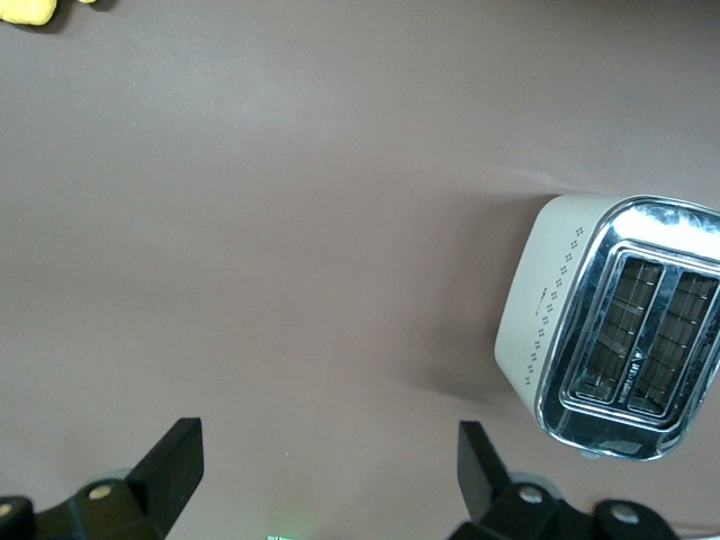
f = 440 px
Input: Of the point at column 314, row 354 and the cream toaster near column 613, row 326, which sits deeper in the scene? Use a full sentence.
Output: Of the point at column 314, row 354 and the cream toaster near column 613, row 326, the one with the larger depth is the point at column 314, row 354.
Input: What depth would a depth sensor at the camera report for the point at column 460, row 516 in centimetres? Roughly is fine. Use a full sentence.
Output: Seen from the camera, the point at column 460, row 516 lies at a depth of 64 centimeters.
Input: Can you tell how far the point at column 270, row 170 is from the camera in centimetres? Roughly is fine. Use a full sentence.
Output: Judging by eye, the point at column 270, row 170 is 56 centimeters from the camera.
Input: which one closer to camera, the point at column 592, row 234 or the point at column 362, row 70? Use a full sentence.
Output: Between the point at column 592, row 234 and the point at column 362, row 70, the lens is nearest to the point at column 592, row 234.
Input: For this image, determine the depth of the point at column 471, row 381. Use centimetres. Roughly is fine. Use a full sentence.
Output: The photo places the point at column 471, row 381 at a depth of 60 centimeters.
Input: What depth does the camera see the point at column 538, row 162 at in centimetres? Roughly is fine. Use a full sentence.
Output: Judging by eye, the point at column 538, row 162 is 55 centimeters from the camera.
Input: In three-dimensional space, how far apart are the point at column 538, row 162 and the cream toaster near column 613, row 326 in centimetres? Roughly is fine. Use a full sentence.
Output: From the point at column 538, row 162 to the cream toaster near column 613, row 326 it is 23 centimeters.
